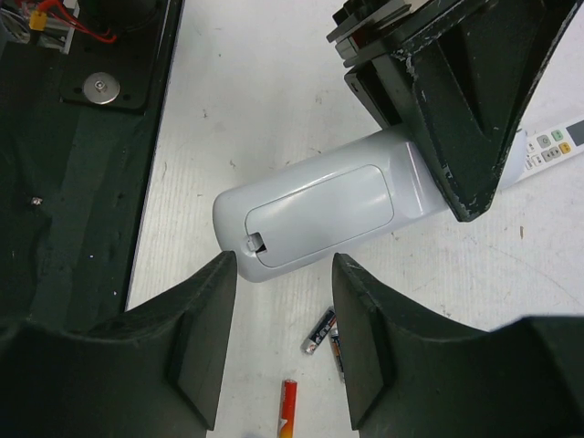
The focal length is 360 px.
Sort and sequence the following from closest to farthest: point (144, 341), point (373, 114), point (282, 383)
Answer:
point (144, 341), point (373, 114), point (282, 383)

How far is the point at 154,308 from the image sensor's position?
3.43 inches

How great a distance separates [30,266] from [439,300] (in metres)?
0.333

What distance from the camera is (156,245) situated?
0.289m

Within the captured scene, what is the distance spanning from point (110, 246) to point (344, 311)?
0.752 ft

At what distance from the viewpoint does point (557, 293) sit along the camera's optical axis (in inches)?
13.04

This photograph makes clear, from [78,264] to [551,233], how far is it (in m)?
0.424

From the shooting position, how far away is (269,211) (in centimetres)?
15.0

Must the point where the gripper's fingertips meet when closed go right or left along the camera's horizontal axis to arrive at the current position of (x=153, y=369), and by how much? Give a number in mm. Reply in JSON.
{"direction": "left", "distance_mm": 20}

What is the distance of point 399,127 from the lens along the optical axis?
0.501ft

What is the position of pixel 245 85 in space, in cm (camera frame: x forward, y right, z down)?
(33.3, -4.2, -12.3)

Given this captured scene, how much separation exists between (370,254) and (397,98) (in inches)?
7.88

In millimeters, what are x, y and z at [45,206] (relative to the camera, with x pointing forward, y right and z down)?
(282, -194, -9)

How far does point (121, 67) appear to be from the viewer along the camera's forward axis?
12.26 inches

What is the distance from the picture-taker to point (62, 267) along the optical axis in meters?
0.274

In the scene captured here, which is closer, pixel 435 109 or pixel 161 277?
pixel 435 109

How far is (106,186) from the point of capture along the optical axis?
0.962ft

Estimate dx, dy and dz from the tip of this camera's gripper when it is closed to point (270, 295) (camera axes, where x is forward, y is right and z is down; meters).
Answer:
(0.144, -0.013, 0.044)

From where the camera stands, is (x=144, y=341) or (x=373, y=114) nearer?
(x=144, y=341)

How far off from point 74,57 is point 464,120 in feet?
1.058

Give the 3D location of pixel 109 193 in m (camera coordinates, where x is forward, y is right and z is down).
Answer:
(0.292, -0.147, -0.020)

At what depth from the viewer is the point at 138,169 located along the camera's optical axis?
0.300m

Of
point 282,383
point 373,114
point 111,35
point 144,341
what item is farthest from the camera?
point 111,35

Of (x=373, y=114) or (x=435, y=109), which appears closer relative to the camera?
(x=435, y=109)

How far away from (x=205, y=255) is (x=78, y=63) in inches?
7.89

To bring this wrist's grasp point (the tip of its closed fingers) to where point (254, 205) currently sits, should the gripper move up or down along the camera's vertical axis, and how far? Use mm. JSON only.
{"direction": "up", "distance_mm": 24}

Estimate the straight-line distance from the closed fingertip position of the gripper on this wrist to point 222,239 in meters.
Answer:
0.029
